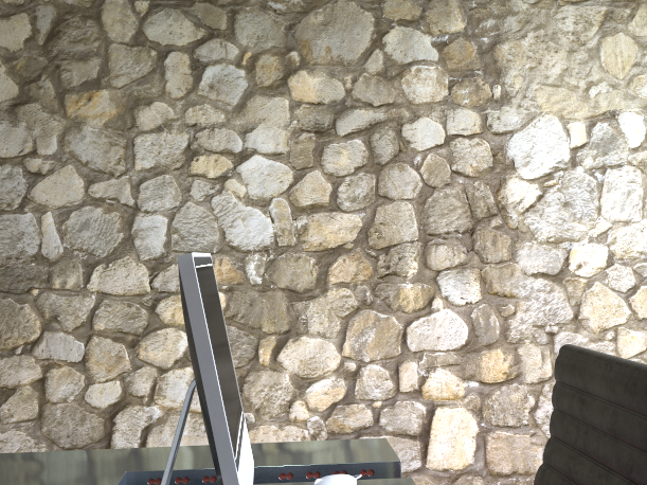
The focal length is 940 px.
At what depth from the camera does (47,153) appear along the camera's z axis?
320 cm

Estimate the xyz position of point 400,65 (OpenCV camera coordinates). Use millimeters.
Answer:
(272, -624, 3280)

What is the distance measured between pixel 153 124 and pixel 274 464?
147 cm

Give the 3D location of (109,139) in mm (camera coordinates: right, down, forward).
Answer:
(-742, -357, 3210)

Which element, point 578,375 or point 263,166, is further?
point 263,166

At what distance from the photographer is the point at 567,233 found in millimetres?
3305

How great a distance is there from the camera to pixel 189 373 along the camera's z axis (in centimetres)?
321

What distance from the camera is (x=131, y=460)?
2265mm

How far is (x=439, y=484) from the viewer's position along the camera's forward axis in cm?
327

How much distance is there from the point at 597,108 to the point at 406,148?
2.28ft

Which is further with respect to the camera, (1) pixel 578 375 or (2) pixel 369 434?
(2) pixel 369 434

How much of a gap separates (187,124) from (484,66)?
106 centimetres

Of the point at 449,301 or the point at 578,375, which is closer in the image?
the point at 578,375

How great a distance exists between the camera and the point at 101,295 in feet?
10.5

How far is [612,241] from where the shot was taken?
332 centimetres

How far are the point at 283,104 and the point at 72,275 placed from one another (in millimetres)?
935

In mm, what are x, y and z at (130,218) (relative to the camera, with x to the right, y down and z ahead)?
(-665, -82, 3214)

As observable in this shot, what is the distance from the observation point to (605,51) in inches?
131

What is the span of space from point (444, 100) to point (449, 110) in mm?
42

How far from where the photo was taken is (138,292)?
10.5ft

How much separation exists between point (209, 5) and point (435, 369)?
149 cm
